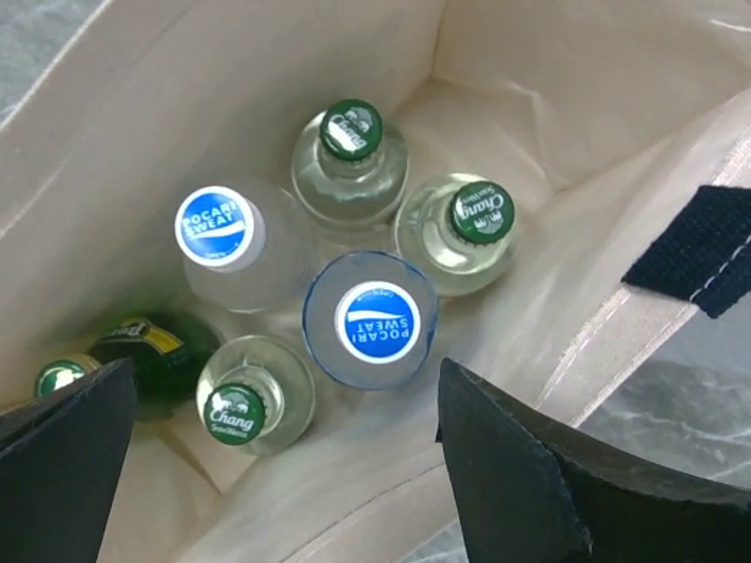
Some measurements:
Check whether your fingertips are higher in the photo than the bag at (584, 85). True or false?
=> false
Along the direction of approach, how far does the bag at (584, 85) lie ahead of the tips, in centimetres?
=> 17.4
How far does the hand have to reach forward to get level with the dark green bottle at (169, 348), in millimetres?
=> 94
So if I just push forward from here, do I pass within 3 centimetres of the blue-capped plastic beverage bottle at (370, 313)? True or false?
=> false
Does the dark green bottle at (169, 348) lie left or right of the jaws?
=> left
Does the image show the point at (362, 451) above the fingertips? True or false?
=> false
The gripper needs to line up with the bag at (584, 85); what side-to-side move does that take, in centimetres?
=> right: 14.0
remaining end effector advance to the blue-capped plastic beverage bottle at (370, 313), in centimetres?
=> 4.4
